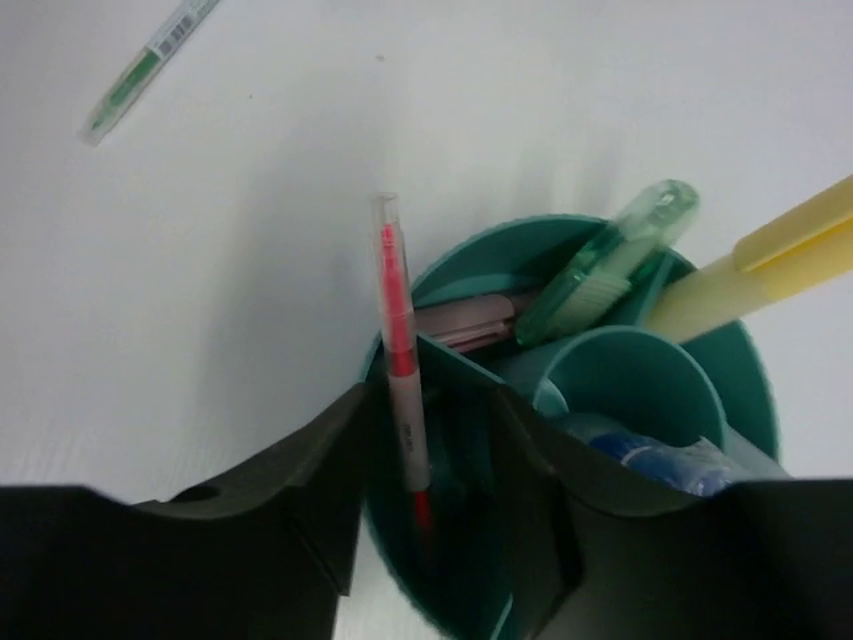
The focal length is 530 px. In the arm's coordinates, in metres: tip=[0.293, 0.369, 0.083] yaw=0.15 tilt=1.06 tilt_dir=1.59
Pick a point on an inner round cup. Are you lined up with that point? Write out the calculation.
Inner round cup: at (633, 380)
Spot straight below the gripper: (424, 403)
Gap right in the picture ~ 0.072 m
Gap up in the picture ~ 0.008 m
Picture right, in the arm's axes = (cos(yaw), sin(yaw)) = (cos(0.15), sin(0.15)) = (0.989, 0.149)
Picture up, in the arm's axes = (-sin(yaw), cos(yaw)) = (-0.149, 0.989)
Move = gap right * picture right + gap up * picture up = 0.072 * (0.989, 0.149) + 0.008 * (-0.149, 0.989) = (0.070, 0.019) m
Goal = tip + move = (0.293, 0.369) + (0.070, 0.019) = (0.363, 0.388) m
Length of the move = sqrt(0.070**2 + 0.019**2) = 0.073 m
Lined up (within 0.02 m)? 0.073 >= 0.02, so no
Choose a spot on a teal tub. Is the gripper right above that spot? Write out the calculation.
Teal tub: at (747, 387)
Spot straight below the gripper: (424, 403)
Gap right in the picture ~ 0.132 m
Gap up in the picture ~ 0.007 m
Picture right, in the arm's axes = (cos(yaw), sin(yaw)) = (cos(0.15), sin(0.15)) = (0.989, 0.149)
Picture up, in the arm's axes = (-sin(yaw), cos(yaw)) = (-0.149, 0.989)
Move = gap right * picture right + gap up * picture up = 0.132 * (0.989, 0.149) + 0.007 * (-0.149, 0.989) = (0.130, 0.027) m
Goal = tip + move = (0.293, 0.369) + (0.130, 0.027) = (0.423, 0.396) m
Length of the move = sqrt(0.130**2 + 0.027**2) = 0.133 m
Lined up (within 0.02 m)? 0.133 >= 0.02, so no
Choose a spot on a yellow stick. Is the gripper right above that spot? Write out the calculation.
Yellow stick: at (760, 260)
Spot straight below the gripper: (424, 403)
Gap right in the picture ~ 0.098 m
Gap up in the picture ~ 0.042 m
Picture right, in the arm's axes = (cos(yaw), sin(yaw)) = (cos(0.15), sin(0.15)) = (0.989, 0.149)
Picture up, in the arm's axes = (-sin(yaw), cos(yaw)) = (-0.149, 0.989)
Move = gap right * picture right + gap up * picture up = 0.098 * (0.989, 0.149) + 0.042 * (-0.149, 0.989) = (0.091, 0.056) m
Goal = tip + move = (0.293, 0.369) + (0.091, 0.056) = (0.384, 0.425) m
Length of the move = sqrt(0.091**2 + 0.056**2) = 0.107 m
Lined up (within 0.02 m)? 0.107 >= 0.02, so no
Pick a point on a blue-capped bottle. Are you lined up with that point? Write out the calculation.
Blue-capped bottle: at (653, 454)
Spot straight below the gripper: (424, 403)
Gap right in the picture ~ 0.060 m
Gap up in the picture ~ -0.014 m
Picture right, in the arm's axes = (cos(yaw), sin(yaw)) = (cos(0.15), sin(0.15)) = (0.989, 0.149)
Picture up, in the arm's axes = (-sin(yaw), cos(yaw)) = (-0.149, 0.989)
Move = gap right * picture right + gap up * picture up = 0.060 * (0.989, 0.149) + (-0.014) * (-0.149, 0.989) = (0.061, -0.005) m
Goal = tip + move = (0.293, 0.369) + (0.061, -0.005) = (0.354, 0.364) m
Length of the move = sqrt(0.061**2 + (-0.005)**2) = 0.061 m
Lined up (within 0.02 m)? 0.061 >= 0.02, so no
